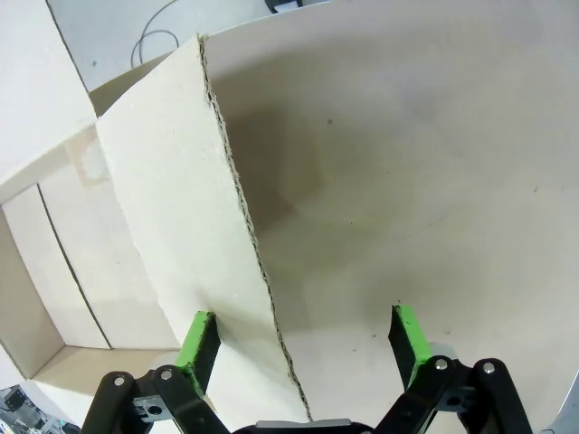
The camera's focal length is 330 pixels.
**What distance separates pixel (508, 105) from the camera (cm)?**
About 19.5 centimeters.

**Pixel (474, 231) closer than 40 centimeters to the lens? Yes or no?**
Yes.

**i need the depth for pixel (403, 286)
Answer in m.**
I'd estimate 0.268 meters.

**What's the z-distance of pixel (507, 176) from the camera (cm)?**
Somewhere near 21.3 centimeters.

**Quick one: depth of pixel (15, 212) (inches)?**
Roughly 13.6 inches.

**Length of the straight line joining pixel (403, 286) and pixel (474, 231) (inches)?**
Somewhere around 3.0 inches.

